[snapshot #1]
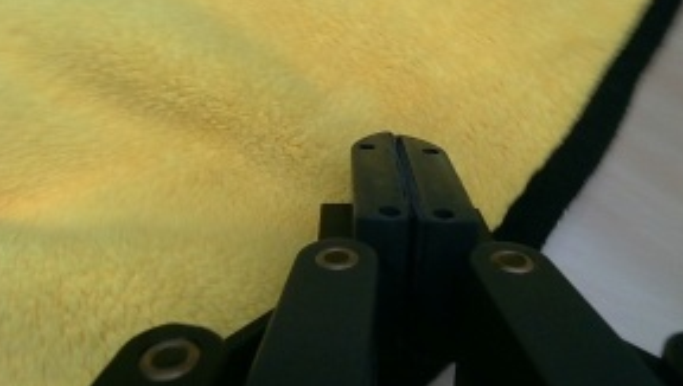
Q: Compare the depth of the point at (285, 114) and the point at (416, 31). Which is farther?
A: The point at (416, 31).
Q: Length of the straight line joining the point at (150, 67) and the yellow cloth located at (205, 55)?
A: About 0.012 m.
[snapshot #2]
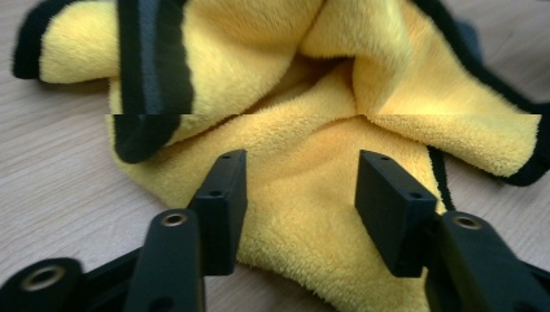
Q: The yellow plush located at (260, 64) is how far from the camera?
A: About 0.138 m.
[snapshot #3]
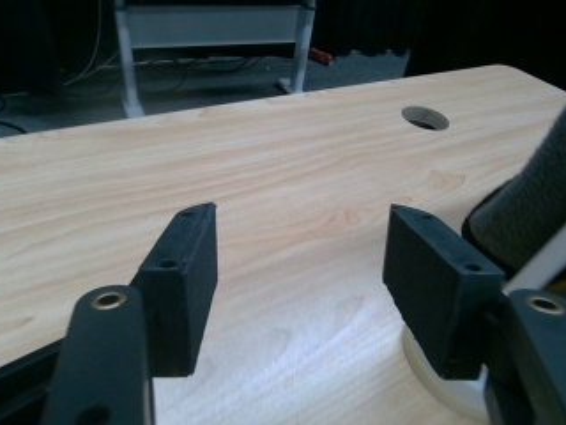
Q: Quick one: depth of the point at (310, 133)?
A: About 0.353 m.
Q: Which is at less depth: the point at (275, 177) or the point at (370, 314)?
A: The point at (370, 314).
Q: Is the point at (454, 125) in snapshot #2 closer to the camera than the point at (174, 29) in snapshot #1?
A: Nope.
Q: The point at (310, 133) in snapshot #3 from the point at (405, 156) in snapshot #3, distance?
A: About 0.087 m.
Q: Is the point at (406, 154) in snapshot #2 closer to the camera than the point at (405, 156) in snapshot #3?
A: Yep.
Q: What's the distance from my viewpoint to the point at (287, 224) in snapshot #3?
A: About 0.263 m.
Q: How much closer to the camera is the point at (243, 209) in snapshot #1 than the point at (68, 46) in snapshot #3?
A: 1.432 m.
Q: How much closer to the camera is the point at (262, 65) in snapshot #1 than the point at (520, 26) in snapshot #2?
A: 0.120 m.
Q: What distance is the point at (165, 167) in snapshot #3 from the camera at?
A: About 0.290 m.
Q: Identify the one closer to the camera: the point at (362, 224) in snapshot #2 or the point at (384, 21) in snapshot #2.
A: The point at (362, 224) in snapshot #2.
